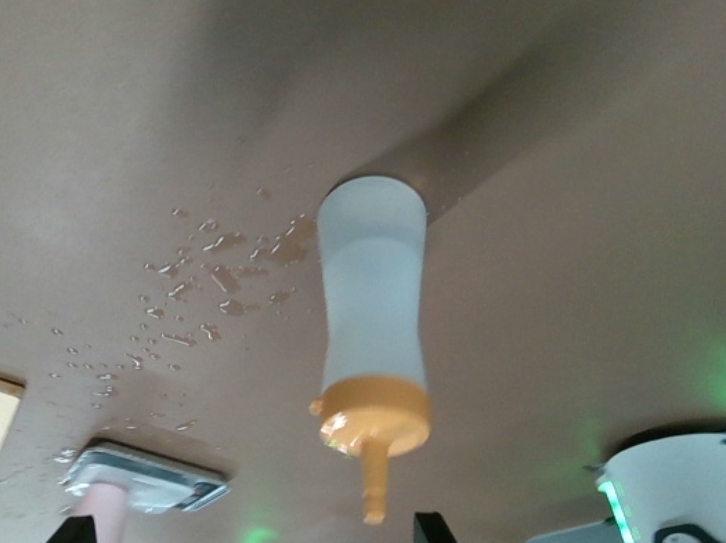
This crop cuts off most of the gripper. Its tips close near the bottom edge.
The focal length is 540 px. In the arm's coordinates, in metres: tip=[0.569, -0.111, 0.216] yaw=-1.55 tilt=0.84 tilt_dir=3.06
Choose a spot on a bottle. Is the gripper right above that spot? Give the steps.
Bottle: pixel (372, 325)
Spot straight below the gripper: (312, 102)
Error right in the picture ≈ 0.041 m
Error up in the picture ≈ -0.058 m
Picture right, in the arm's axes = (cos(yaw), sin(yaw)) = (cos(-1.55), sin(-1.55)) = (0.021, -1.000)
Picture up, in the arm's axes = (-sin(yaw), cos(yaw)) = (1.000, 0.021)
Move = error right × picture right + error up × picture up = 0.041 × (0.021, -1.000) + (-0.058) × (1.000, 0.021) = (-0.057, -0.042) m
New position = tip + move = (0.569, -0.111) + (-0.057, -0.042) = (0.512, -0.153) m
Length of the move = √((-0.057)² + (-0.042)²) = 0.071 m
Lined up (within 0.02 m)? 0.071 ≥ 0.02, so no
